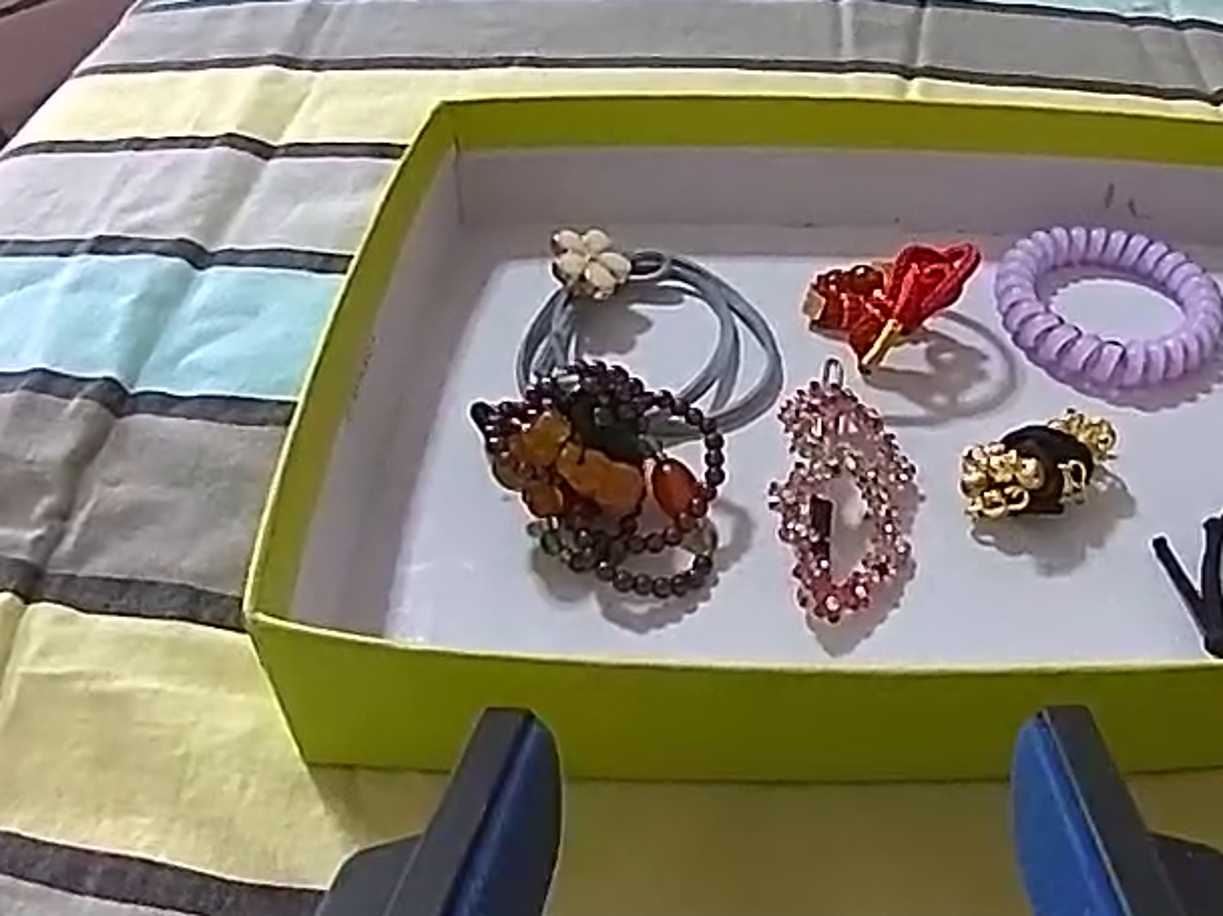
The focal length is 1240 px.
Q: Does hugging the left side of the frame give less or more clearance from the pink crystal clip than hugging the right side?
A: More
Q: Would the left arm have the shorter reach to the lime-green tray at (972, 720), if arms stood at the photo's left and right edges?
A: No
